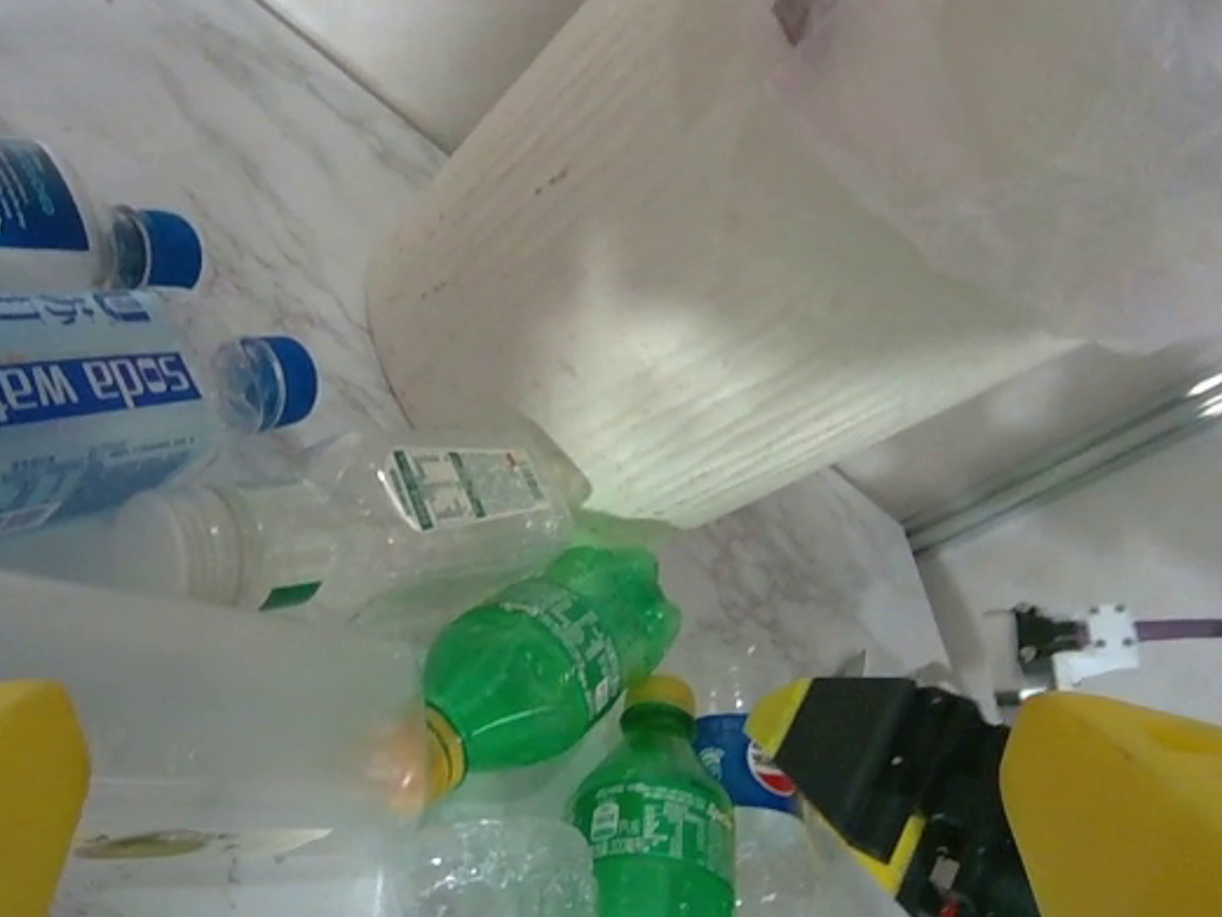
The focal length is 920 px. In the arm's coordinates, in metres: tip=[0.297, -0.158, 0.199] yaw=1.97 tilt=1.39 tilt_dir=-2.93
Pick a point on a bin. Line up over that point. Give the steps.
Bin: at (772, 242)
Spot straight below the gripper: below the picture
Error right in the picture ≈ 0.114 m
Error up in the picture ≈ 0.229 m
Picture right, in the arm's axes = (cos(yaw), sin(yaw)) = (cos(1.97), sin(1.97)) = (-0.389, 0.921)
Picture up, in the arm's axes = (-sin(yaw), cos(yaw)) = (-0.921, -0.389)
Move = error right * picture right + error up * picture up = 0.114 * (-0.389, 0.921) + 0.229 * (-0.921, -0.389) = (-0.255, 0.016) m
Target = tip + move = (0.297, -0.158) + (-0.255, 0.016) = (0.042, -0.142) m
Distance to move = sqrt((-0.255)^2 + 0.016^2) = 0.256 m
Lined up before the move (within 0.02 m)? 0.256 >= 0.02, so no
